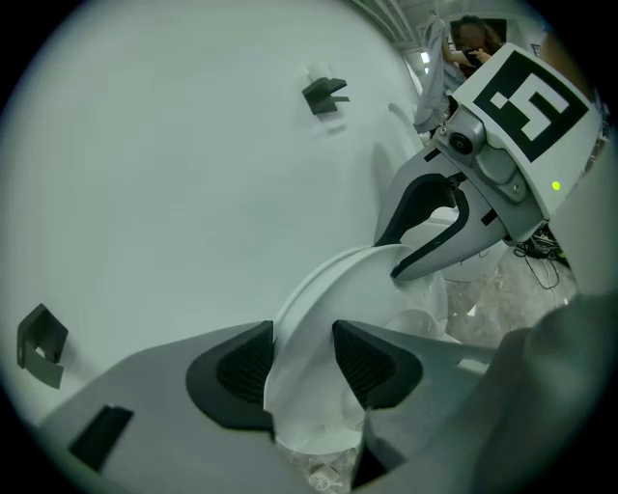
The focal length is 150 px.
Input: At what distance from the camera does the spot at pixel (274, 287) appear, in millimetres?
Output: 436 millimetres
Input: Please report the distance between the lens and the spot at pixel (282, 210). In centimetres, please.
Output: 41.3 centimetres
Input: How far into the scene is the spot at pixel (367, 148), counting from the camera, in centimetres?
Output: 63.5 centimetres
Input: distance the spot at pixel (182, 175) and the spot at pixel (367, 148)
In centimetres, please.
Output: 78.1 centimetres
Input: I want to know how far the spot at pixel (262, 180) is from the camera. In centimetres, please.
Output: 35.5 centimetres
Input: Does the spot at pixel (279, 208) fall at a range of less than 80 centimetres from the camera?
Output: Yes
